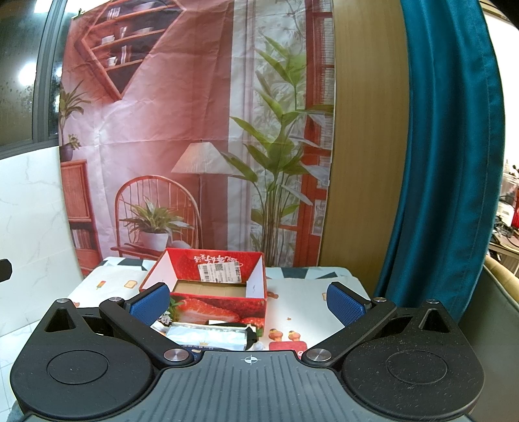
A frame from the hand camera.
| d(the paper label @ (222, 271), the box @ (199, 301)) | 22.7 centimeters |
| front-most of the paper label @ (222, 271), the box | The box |
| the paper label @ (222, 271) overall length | 12.8 centimeters |
